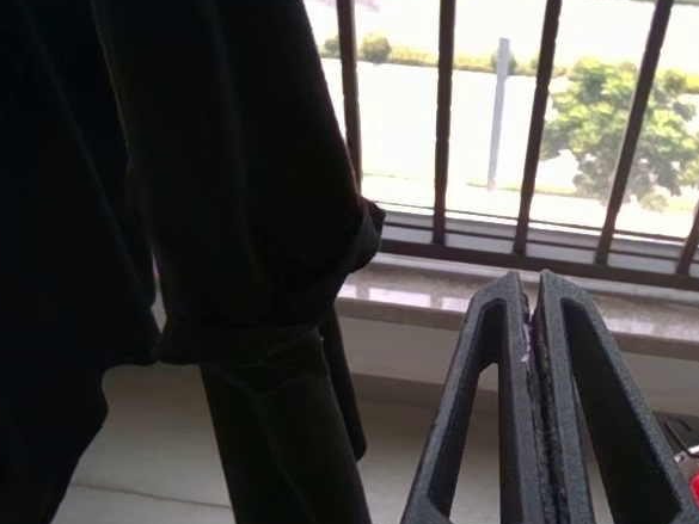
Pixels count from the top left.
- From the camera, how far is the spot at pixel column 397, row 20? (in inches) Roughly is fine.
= 40
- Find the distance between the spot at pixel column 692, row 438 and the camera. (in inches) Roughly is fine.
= 51
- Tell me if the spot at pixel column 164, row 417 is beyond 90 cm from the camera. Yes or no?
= Yes
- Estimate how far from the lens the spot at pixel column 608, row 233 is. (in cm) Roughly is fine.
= 115
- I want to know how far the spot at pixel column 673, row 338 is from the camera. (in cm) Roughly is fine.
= 114
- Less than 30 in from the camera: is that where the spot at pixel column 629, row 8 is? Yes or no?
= No
